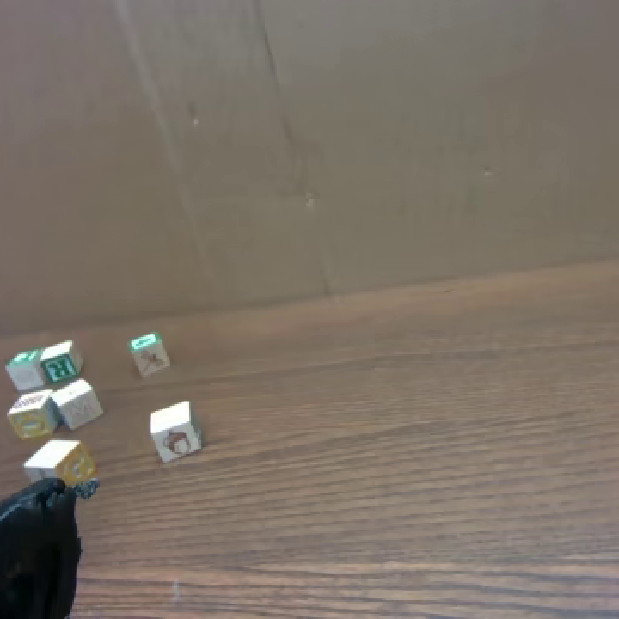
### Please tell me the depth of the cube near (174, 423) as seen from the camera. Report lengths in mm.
418 mm.

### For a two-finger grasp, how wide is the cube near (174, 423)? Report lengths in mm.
36 mm.

